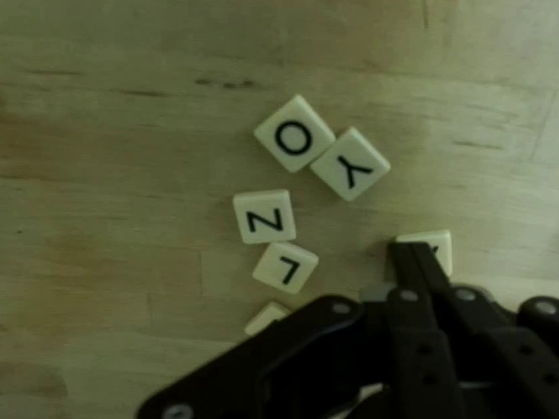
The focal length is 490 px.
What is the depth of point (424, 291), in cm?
13.2
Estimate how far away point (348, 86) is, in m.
0.144
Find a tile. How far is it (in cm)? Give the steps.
Location: (351, 166)
Edge pixels: (331, 187), (372, 145)
Size in pixels = sqrt((372 - 331)^2 + (187 - 145)^2) = 59 px
Real size: about 1.9 cm
Depth = focal length * real size / size in pixels = 490 * 1.9 / 59 = 15.8 cm
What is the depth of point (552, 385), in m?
0.086
